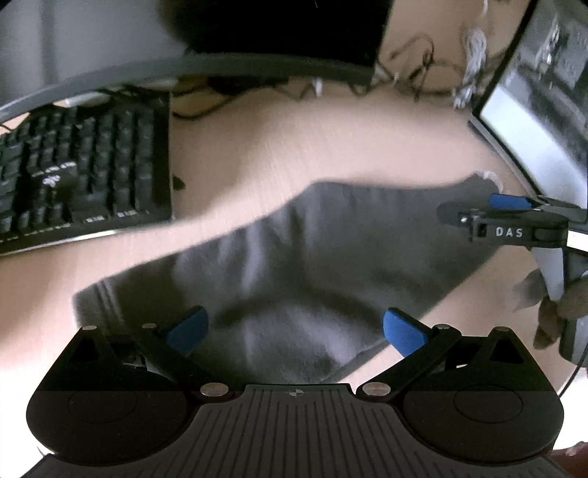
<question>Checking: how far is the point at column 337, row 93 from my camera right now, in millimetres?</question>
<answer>373mm or so.</answer>
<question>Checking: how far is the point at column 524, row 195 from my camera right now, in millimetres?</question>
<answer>360mm or so.</answer>
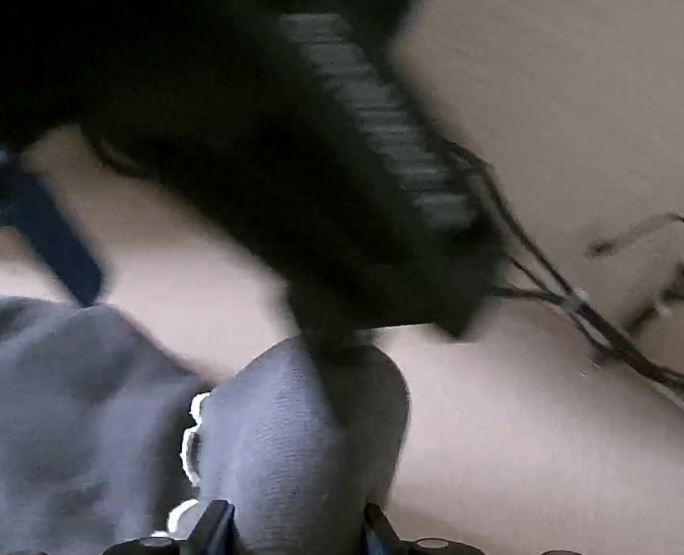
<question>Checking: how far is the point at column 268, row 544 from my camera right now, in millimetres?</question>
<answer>108mm or so.</answer>
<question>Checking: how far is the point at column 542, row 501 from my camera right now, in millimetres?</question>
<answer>336mm or so.</answer>
